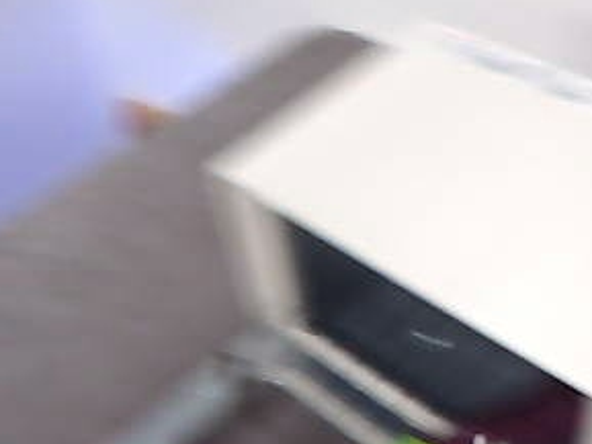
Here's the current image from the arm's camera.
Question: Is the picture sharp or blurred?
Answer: Blurred

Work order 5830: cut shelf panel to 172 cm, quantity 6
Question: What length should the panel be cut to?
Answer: The shelf panel should be cut to 172 cm.

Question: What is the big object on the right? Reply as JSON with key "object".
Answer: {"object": "white box-shaped item with a dark front"}

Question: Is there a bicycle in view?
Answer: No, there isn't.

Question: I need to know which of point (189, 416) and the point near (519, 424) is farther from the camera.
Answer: Point (189, 416).

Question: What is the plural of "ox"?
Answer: Oxen

